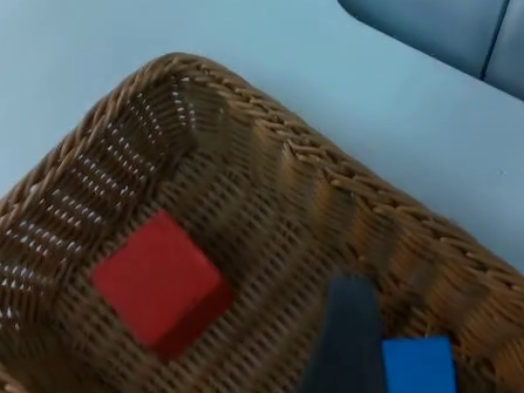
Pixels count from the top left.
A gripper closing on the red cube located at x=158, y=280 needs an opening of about 4.9 cm.
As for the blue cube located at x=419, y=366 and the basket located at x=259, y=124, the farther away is the basket.
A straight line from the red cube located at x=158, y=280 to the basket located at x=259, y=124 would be 9.6 cm long.
